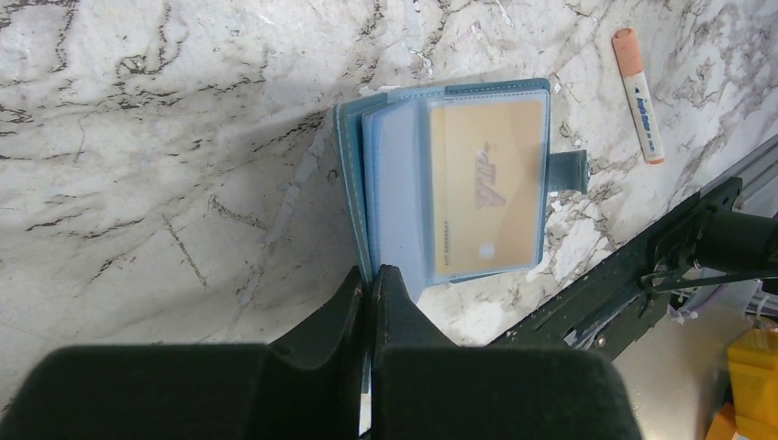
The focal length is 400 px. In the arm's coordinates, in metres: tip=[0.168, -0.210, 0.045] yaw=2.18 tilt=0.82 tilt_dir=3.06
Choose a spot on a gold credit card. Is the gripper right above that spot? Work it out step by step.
Gold credit card: at (484, 135)
Going straight down, the gripper lands at: (329, 247)
Error right in the picture ≈ 0.070 m
Error up in the picture ≈ 0.049 m
Picture right, in the arm's axes = (cos(yaw), sin(yaw)) = (cos(2.18), sin(2.18)) = (-0.572, 0.820)
Picture up, in the arm's axes = (-sin(yaw), cos(yaw)) = (-0.820, -0.572)
Move = error right × picture right + error up × picture up = 0.070 × (-0.572, 0.820) + 0.049 × (-0.820, -0.572) = (-0.080, 0.029) m
Goal = tip + move = (0.168, -0.210) + (-0.080, 0.029) = (0.088, -0.181) m
Length of the move = √((-0.080)² + 0.029²) = 0.085 m
Lined up (within 0.02 m)? 0.085 ≥ 0.02, so no
